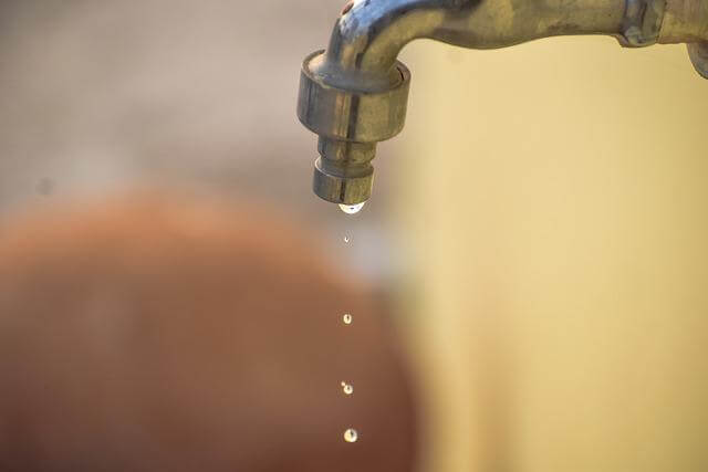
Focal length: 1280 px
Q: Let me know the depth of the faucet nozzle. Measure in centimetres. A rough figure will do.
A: 34 cm
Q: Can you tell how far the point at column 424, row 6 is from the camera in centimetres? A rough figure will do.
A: 34 cm
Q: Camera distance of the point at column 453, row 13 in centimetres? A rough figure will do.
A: 34 cm
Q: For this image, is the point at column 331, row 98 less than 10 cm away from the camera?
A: no
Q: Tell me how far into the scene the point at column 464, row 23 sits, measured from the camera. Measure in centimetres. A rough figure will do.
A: 34 cm
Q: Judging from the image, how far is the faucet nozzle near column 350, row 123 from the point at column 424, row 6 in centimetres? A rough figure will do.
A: 4 cm
